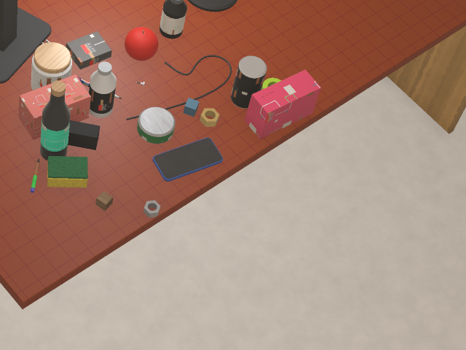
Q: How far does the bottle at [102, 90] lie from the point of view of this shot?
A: Around 2.66 metres.
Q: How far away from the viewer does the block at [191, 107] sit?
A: About 2.77 metres from the camera.
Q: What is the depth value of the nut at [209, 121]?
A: Depth: 2.76 metres.
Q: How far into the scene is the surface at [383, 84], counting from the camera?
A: 3.84 metres.
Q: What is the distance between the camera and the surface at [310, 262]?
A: Estimated at 3.41 metres.
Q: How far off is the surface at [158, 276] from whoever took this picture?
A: Looks like 3.30 metres.
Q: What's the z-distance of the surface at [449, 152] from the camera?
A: The camera is 3.72 metres from the surface at [449, 152].
